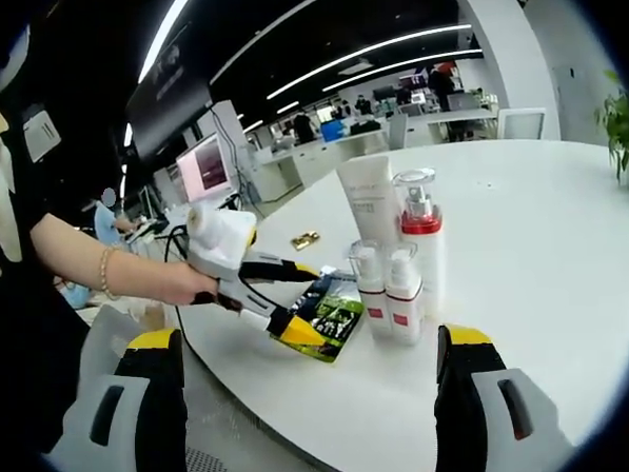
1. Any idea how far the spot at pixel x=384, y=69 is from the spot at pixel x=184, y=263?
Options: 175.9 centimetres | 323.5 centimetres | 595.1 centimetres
595.1 centimetres
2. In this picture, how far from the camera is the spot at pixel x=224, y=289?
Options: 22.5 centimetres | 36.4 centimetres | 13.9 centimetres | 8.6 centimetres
22.5 centimetres
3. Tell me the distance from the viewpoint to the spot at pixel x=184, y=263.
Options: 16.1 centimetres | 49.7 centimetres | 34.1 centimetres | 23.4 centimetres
23.4 centimetres
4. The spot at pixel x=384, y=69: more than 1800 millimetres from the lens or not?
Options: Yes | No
Yes
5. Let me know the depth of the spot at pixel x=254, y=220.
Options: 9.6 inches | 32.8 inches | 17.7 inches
9.6 inches
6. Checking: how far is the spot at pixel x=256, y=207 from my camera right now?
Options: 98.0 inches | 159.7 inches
159.7 inches
